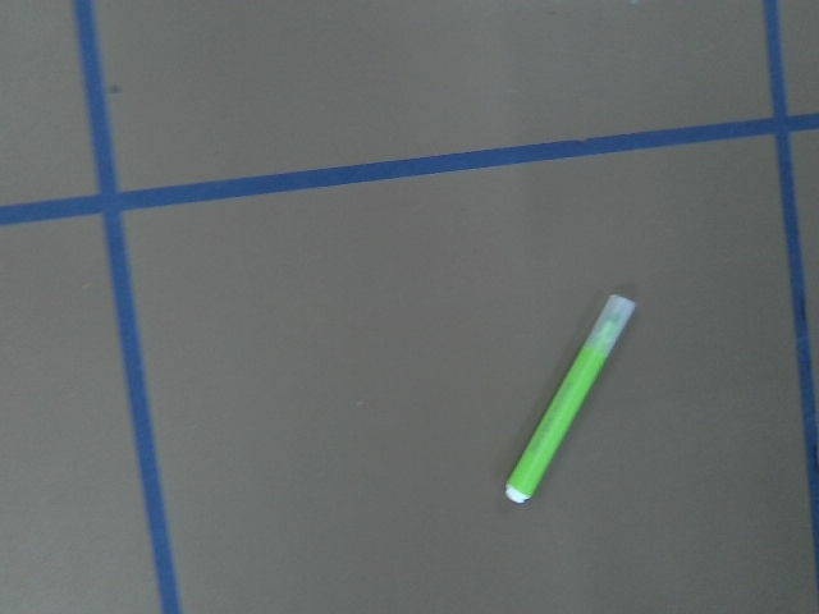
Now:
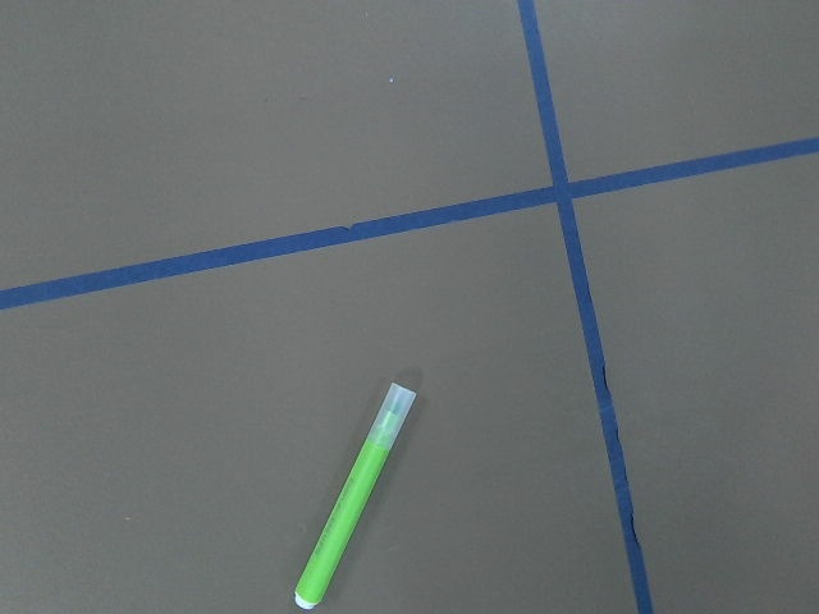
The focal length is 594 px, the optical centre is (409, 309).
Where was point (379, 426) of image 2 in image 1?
[598, 334]
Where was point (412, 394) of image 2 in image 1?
[632, 305]
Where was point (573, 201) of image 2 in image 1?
[790, 134]
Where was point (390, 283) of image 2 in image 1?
[616, 199]
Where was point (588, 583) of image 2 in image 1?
[769, 505]
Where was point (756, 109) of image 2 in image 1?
out of view
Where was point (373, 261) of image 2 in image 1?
[601, 176]
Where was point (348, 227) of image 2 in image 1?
[581, 140]
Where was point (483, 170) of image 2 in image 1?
[710, 96]
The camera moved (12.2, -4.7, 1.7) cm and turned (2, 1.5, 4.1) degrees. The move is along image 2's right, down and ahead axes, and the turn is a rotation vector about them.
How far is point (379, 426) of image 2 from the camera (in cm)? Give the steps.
Match in image 1: (598, 334)
Lens distortion: small
Corrected for the turn = (598, 334) rotated by (-2, -1.5, -4.1) degrees = (583, 342)
Parallax in x = 583 - 379 = 204 px
Pixels from centre = 583 - 409 = 174 px
Depth = (focal length * move right - pixels from centre * move ahead) / parallax = (594 * 12.2 - 174 * 1.7) / 204 = (7246.8 - 295.8) / 204 = 6951 / 204 = 34.1 cm
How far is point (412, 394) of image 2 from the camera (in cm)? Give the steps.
Match in image 1: (632, 305)
Lens distortion: small
Corrected for the turn = (632, 305) rotated by (-2, -1.5, -4.1) degrees = (614, 310)
Parallax in x = 614 - 412 = 202 px
Pixels from centre = 614 - 409 = 205 px
Depth = (focal length * move right - pixels from centre * move ahead) / parallax = (594 * 12.2 - 205 * 1.7) / 202 = (7246.8 - 348.5) / 202 = 6898.3 / 202 = 34.1 cm
